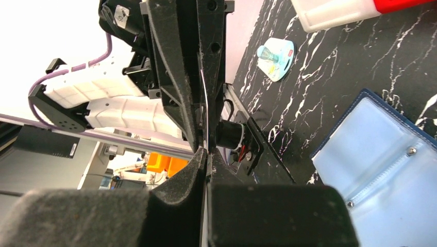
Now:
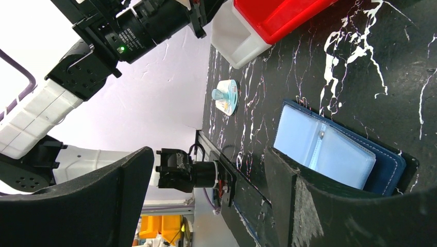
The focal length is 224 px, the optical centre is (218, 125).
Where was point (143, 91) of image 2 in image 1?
hidden
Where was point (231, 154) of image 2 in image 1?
[264, 123]
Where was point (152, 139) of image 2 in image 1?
hidden
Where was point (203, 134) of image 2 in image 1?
[233, 89]
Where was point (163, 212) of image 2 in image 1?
[174, 154]
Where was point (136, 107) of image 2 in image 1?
hidden
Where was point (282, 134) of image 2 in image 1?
[348, 130]
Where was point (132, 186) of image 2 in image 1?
on the gripper
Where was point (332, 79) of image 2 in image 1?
out of view
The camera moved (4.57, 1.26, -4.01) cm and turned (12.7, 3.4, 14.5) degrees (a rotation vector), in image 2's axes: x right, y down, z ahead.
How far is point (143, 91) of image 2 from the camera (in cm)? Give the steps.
In image 1: hidden, so can't triangulate
Estimated depth ≈ 74.3 cm
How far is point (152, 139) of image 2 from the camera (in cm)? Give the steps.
In image 1: hidden, so can't triangulate
Estimated depth ≈ 78.2 cm
